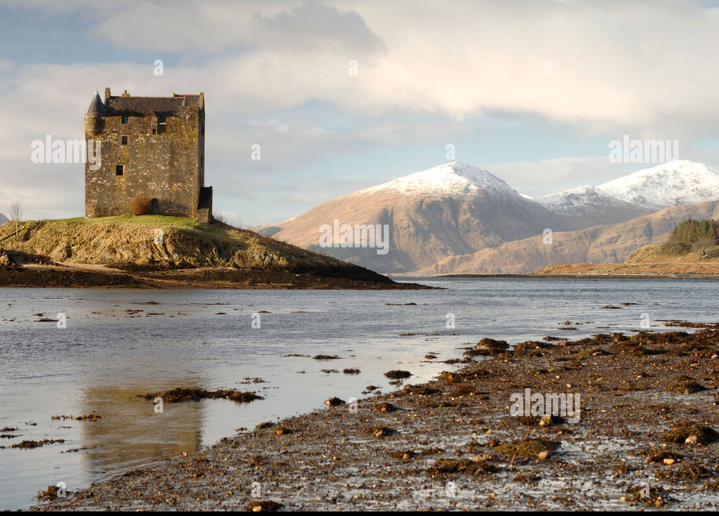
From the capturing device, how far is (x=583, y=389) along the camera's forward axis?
18.7 meters

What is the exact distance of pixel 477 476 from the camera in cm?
1037

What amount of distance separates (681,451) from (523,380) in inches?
359

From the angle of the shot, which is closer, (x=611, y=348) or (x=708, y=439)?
(x=708, y=439)

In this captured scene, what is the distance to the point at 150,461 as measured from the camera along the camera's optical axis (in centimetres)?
1134

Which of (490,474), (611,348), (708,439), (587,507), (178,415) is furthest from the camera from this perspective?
(611,348)

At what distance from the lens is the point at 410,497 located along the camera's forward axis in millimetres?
9366

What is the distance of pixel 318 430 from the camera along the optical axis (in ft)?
45.4

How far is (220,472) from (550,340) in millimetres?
26330

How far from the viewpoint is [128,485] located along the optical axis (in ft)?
32.4

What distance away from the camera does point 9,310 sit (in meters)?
49.9

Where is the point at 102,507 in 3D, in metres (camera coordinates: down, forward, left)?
(3.35, 8.92, 3.45)

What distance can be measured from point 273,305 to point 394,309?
12194 millimetres

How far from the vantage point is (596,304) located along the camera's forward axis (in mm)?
77725

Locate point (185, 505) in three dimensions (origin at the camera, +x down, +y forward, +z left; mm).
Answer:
(3309, 8888, 2321)

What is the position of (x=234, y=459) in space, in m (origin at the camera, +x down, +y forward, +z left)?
(3.45, 11.40, 2.14)

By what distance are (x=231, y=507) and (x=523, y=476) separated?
4.44 meters

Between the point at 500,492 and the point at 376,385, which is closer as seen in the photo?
the point at 500,492

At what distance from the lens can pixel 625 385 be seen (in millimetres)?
18982

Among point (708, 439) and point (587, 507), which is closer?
point (587, 507)

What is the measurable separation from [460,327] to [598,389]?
25.4 m

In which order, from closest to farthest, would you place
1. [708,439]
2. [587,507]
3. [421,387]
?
[587,507]
[708,439]
[421,387]
